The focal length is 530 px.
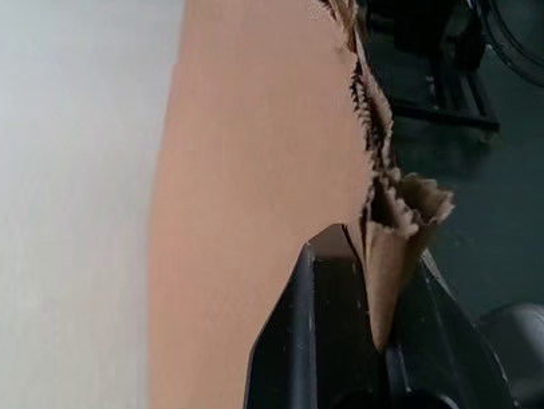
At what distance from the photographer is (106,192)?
0.298 meters

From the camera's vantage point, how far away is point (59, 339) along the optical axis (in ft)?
0.732

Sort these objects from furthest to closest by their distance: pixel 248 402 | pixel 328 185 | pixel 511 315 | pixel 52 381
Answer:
1. pixel 511 315
2. pixel 52 381
3. pixel 328 185
4. pixel 248 402

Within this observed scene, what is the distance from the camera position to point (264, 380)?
6.2 centimetres

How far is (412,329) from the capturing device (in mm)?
64

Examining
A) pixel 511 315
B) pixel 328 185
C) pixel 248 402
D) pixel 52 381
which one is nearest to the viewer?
pixel 248 402

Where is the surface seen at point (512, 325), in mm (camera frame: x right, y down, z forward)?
(191, 96, 400)

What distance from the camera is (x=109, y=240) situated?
0.886ft

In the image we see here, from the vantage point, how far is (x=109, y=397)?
205 mm

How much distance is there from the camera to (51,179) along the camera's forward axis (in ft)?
0.992

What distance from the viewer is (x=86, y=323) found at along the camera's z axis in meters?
0.230

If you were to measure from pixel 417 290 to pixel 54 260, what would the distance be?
0.736ft

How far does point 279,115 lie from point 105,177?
0.219 m

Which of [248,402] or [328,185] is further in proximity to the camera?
[328,185]

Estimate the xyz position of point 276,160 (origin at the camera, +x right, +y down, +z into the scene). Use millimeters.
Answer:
(1, -9, 113)

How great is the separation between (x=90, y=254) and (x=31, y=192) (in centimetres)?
6.0

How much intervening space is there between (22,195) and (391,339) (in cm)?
27.2

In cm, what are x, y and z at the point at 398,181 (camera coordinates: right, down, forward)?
(1.8, -0.3, 7.2)

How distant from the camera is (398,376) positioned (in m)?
0.061

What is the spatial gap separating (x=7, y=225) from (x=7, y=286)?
41mm

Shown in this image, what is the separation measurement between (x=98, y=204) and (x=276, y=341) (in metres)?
0.244
